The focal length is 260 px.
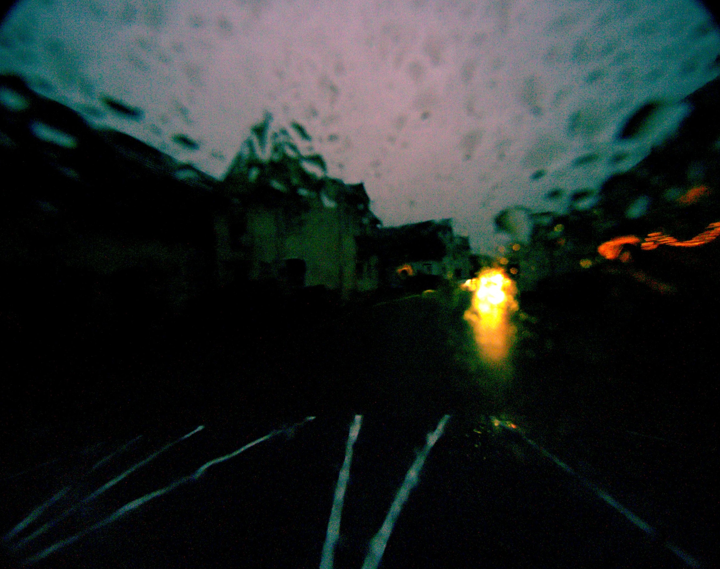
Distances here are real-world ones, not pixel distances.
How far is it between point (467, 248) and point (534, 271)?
46372 millimetres

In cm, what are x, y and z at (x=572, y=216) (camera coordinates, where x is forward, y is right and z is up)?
(1731, 1393, 444)

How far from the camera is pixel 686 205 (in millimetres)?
8892

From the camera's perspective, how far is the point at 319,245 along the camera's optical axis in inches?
582

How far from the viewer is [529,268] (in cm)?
1687

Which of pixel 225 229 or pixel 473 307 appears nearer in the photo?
pixel 473 307

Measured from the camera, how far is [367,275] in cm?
2066

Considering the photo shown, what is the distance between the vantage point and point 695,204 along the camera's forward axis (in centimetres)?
881

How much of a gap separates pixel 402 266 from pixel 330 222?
26613 millimetres

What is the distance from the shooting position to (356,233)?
18.2 m

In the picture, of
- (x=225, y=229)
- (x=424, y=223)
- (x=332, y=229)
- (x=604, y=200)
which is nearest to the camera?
(x=332, y=229)

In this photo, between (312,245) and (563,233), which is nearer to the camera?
(312,245)

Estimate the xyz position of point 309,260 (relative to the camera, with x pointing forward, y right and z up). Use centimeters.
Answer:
(1500, -294, 135)

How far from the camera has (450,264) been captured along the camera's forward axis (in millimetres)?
40995

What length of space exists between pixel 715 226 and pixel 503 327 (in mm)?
5244

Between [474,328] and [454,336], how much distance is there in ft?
5.93

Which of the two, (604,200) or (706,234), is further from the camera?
(604,200)

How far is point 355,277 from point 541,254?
11817 millimetres

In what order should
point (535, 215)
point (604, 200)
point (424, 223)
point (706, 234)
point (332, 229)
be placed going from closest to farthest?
point (706, 234) < point (332, 229) < point (535, 215) < point (604, 200) < point (424, 223)

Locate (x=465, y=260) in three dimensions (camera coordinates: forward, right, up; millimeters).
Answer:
(59865, 23955, 5535)

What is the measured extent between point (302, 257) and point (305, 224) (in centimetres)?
191

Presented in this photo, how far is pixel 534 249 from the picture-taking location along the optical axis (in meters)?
16.7

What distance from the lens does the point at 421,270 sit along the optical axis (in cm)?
3771
